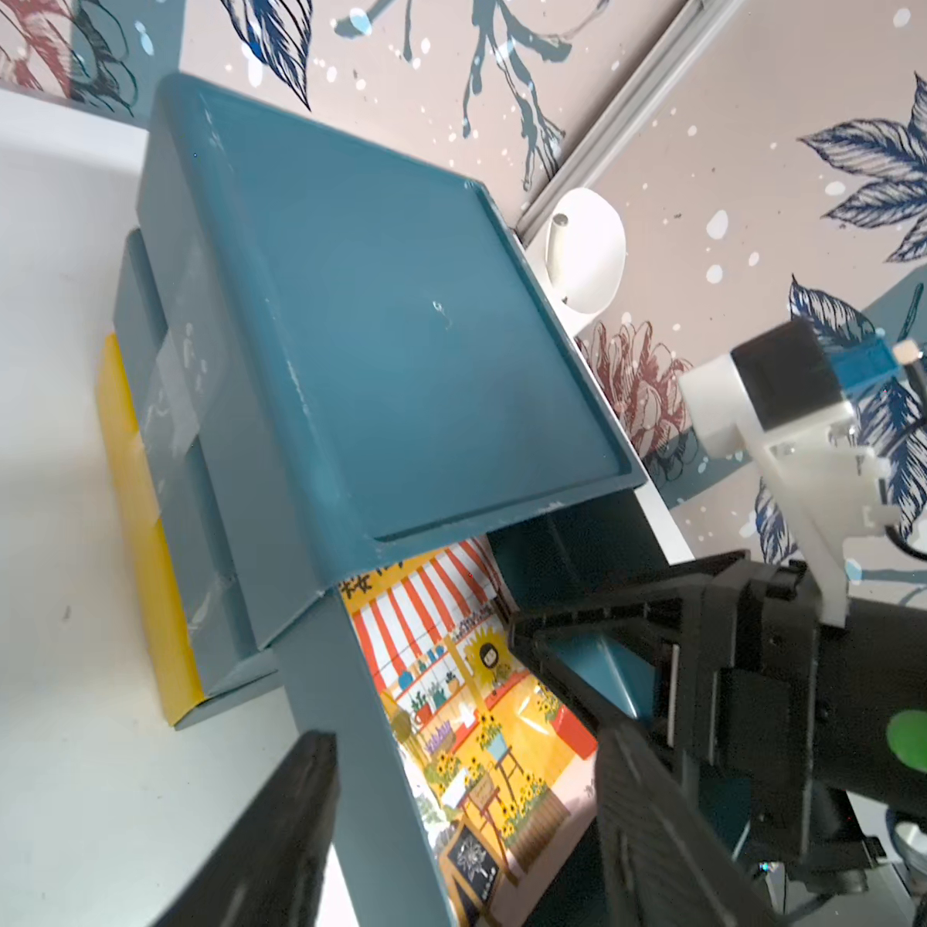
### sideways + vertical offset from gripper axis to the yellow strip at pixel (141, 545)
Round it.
18 centimetres left and 8 centimetres down

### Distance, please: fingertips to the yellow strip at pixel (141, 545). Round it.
26 centimetres

